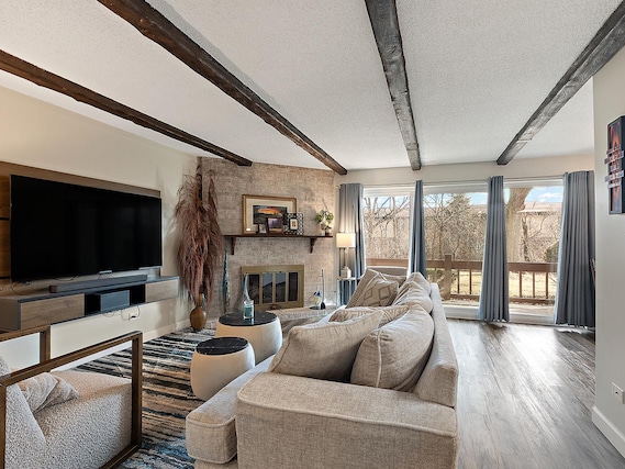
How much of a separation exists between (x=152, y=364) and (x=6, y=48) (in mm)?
2675

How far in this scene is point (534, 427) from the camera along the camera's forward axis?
7.07 feet

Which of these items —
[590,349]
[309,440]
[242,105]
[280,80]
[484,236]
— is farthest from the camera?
[484,236]

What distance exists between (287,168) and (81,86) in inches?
122

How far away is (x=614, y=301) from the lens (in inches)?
80.2

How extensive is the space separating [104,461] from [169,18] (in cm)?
239

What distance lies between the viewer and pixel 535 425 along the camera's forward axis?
2.18 metres

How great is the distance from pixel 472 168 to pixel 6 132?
5.46 metres

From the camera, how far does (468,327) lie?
4552 millimetres

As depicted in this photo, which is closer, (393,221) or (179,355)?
(179,355)

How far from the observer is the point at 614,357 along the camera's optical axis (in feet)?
6.60

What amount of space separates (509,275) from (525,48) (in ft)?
12.4

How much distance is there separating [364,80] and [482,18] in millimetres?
908

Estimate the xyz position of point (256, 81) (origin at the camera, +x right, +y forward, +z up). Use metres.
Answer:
(-0.43, 2.58, 1.17)

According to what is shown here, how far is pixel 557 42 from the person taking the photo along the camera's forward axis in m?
1.98

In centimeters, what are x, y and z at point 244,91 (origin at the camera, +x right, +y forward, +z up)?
(-54, 267, 114)

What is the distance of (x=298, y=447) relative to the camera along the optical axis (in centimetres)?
116

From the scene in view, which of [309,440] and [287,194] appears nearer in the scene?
[309,440]

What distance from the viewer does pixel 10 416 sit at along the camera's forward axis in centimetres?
135

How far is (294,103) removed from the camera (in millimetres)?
2965

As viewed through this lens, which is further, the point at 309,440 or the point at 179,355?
the point at 179,355

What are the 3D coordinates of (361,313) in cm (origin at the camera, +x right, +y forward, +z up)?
(25, 165, -39)

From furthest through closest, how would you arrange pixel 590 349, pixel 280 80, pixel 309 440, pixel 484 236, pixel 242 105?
pixel 484 236
pixel 590 349
pixel 242 105
pixel 280 80
pixel 309 440
